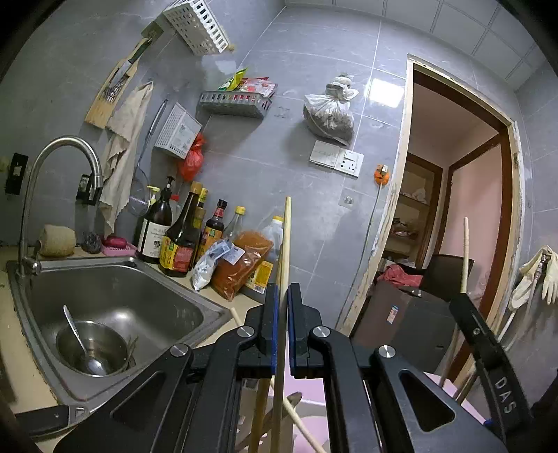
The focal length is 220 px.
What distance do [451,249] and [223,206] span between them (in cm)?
167.7

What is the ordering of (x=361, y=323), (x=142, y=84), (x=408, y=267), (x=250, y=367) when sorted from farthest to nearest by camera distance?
(x=408, y=267)
(x=361, y=323)
(x=142, y=84)
(x=250, y=367)

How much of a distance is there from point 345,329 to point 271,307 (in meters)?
0.67

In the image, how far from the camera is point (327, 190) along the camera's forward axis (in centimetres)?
66.8

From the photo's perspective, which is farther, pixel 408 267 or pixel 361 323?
pixel 408 267

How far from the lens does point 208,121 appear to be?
75.8 cm

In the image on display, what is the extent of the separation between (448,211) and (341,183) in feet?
5.08

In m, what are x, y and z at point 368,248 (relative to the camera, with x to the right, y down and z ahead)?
(0.283, 0.045, 0.646)

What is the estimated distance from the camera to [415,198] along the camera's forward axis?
1.75m

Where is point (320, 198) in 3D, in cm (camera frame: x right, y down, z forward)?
(13.0, -11.6, 67.1)

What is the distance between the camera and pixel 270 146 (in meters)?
0.71

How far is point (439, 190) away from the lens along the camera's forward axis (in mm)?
1646

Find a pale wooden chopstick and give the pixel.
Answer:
(286, 244)

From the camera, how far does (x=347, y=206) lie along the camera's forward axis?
65.7cm

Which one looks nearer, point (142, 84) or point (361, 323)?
point (142, 84)

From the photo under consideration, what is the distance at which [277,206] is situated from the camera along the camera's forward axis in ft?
2.28

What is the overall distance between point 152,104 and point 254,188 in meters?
0.45

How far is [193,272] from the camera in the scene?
20.97 inches
